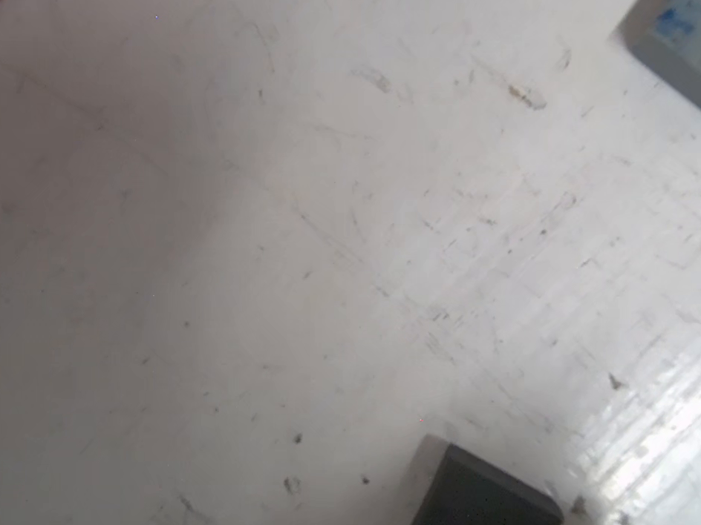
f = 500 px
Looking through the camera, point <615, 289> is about 0.096 metres away.
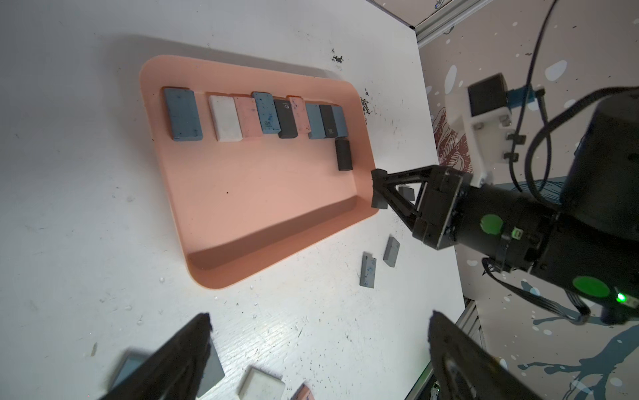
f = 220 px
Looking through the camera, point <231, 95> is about 0.252 metres away.
